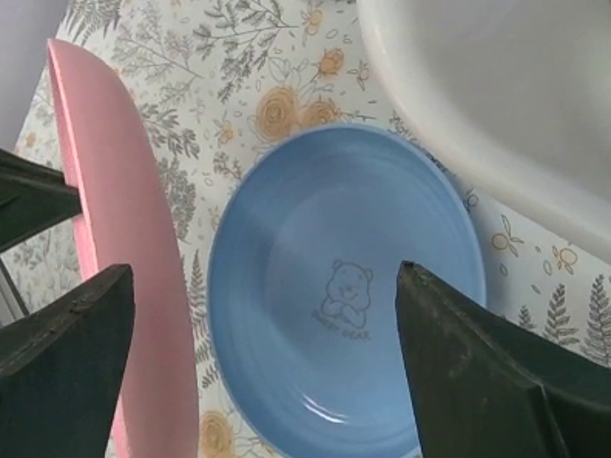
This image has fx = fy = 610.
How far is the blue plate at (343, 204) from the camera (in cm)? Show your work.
Real size ≈ 20.0 cm
Edge pixels: (270, 444), (406, 142)
Apparent size = sqrt((406 - 270)^2 + (444 - 142)^2) = 331 px
Depth = focal length * real size / apparent size = 610 * 20.0 / 331 = 36.9 cm
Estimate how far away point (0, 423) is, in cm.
7.5
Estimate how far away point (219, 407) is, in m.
0.435
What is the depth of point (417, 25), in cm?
19.5
